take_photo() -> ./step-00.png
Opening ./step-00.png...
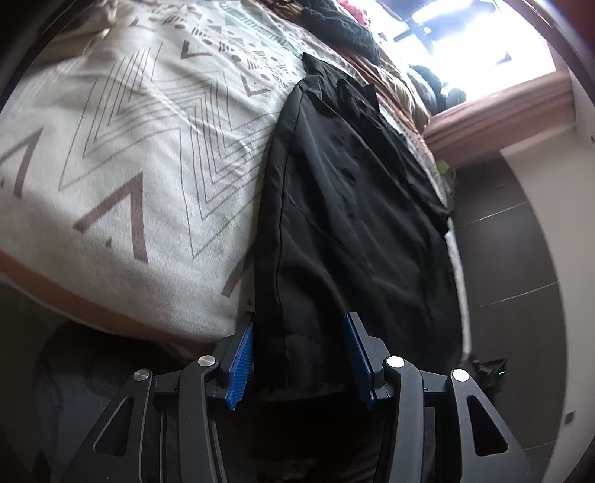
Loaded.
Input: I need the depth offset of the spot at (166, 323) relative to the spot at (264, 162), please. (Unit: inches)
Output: Roughly -3.1 in.
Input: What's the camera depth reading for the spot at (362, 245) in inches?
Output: Roughly 8.2 in.
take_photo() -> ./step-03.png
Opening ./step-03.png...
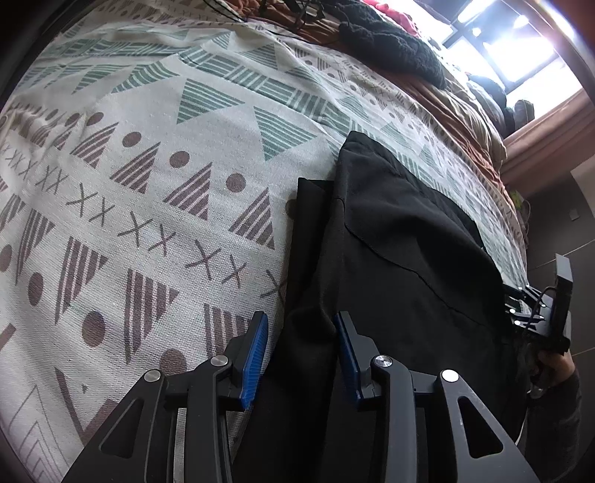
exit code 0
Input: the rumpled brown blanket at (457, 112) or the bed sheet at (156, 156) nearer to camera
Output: The bed sheet.
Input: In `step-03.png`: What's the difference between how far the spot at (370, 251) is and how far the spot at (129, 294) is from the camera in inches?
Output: Roughly 2.5 in.
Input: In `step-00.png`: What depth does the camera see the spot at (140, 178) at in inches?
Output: Roughly 3.6 in.
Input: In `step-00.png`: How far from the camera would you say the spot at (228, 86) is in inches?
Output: Roughly 6.5 in.
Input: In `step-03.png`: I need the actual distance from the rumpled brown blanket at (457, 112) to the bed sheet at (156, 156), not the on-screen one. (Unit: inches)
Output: Roughly 35.8 in.
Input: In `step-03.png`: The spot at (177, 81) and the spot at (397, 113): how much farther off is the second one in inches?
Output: Roughly 8.3 in.
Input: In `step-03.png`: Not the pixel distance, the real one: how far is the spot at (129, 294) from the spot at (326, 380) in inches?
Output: Roughly 4.3 in.
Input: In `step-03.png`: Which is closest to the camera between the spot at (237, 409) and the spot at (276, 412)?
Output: The spot at (237, 409).
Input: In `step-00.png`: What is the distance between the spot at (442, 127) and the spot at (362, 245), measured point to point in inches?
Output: Roughly 73.0 in.
